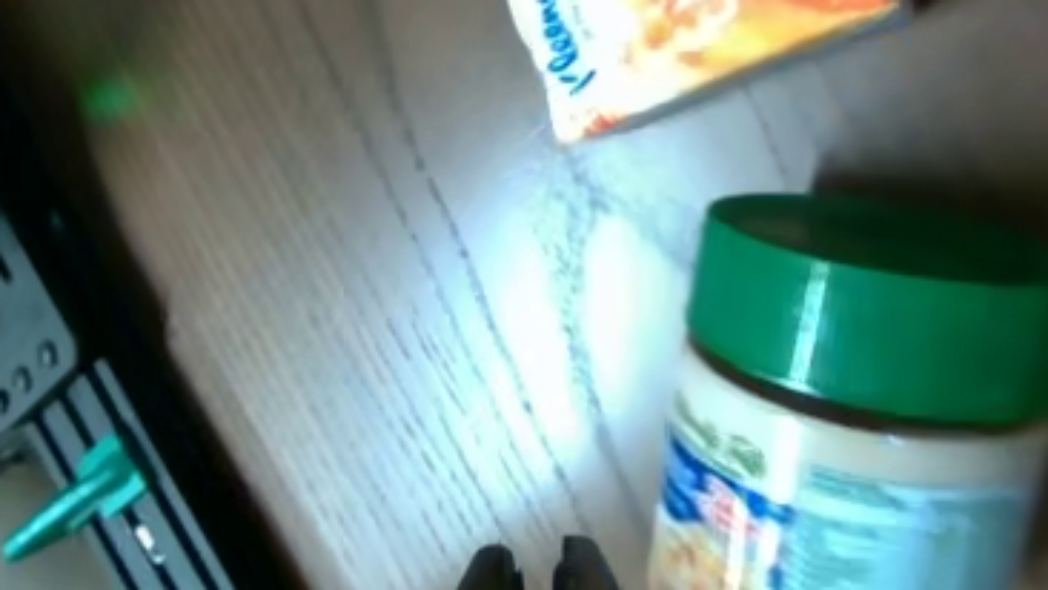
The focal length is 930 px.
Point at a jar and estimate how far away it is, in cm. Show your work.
Location: (860, 485)
Edges: (668, 420), (1034, 501)
Size in the image = √((1034 - 668)² + (501 - 420)²) = 375 px
Actual size ≈ 6.2 cm
Depth = focal length · actual size / size in the image = 930 · 6.2 / 375 = 15.4 cm
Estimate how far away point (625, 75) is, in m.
0.190
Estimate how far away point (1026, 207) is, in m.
0.187
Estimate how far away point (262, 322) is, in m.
0.295
